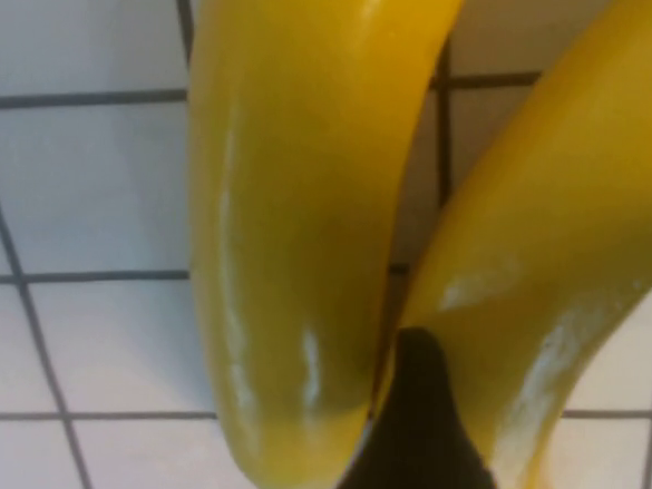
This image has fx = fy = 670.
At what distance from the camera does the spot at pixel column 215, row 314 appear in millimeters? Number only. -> 117
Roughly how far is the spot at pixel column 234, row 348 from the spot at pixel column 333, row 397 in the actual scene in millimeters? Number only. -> 21
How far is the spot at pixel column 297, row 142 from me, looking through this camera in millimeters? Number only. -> 101
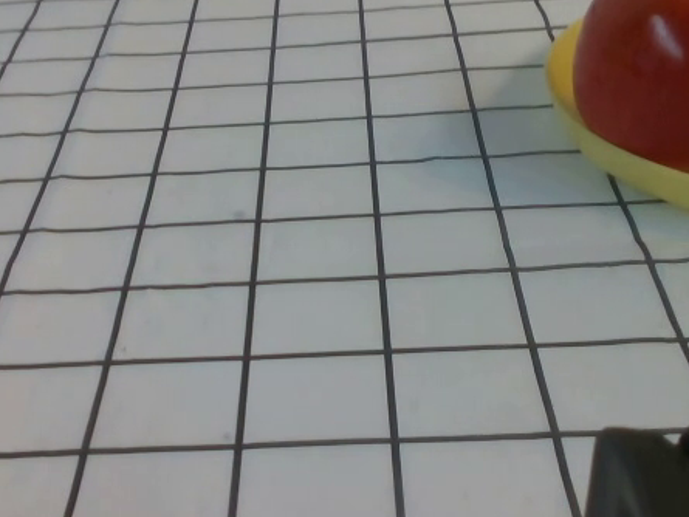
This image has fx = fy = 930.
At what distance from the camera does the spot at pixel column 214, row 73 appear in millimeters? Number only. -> 475
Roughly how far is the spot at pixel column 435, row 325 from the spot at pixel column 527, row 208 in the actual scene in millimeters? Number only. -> 78
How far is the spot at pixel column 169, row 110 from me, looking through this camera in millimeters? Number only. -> 448
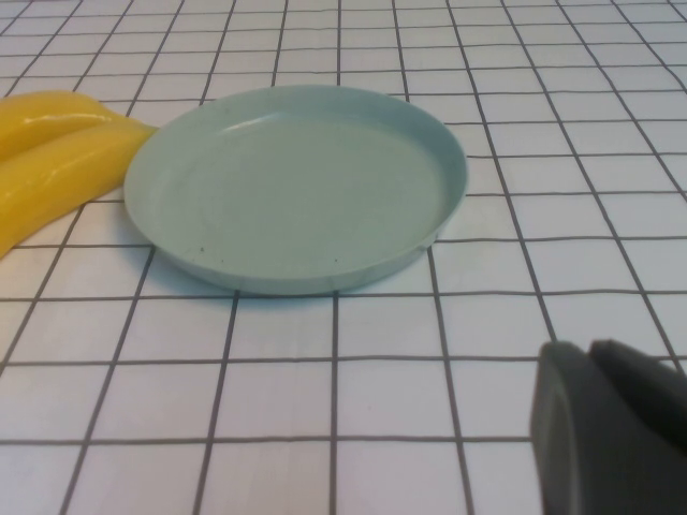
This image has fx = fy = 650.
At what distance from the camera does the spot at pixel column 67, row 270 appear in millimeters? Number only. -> 346
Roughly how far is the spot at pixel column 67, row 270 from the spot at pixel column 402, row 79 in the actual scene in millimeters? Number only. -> 285
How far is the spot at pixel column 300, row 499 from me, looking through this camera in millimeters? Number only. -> 245
